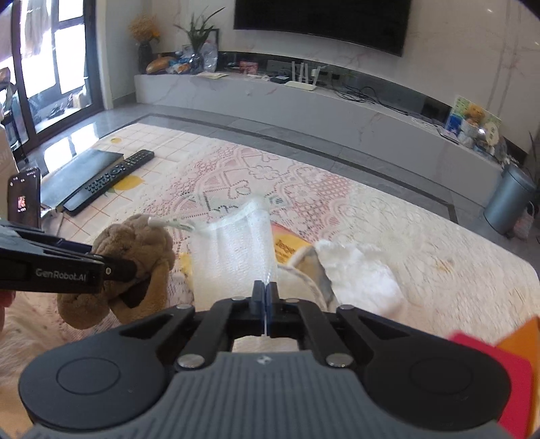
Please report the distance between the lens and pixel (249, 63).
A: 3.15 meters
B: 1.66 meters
B: 1.66 meters

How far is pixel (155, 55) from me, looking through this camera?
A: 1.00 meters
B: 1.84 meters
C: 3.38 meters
B: 1.84 meters

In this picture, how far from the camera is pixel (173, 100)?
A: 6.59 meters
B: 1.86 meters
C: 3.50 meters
B: 1.86 meters

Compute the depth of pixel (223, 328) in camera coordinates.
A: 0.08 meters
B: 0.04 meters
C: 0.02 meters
A: 0.08 meters

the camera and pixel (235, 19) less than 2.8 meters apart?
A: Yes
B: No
A: Yes

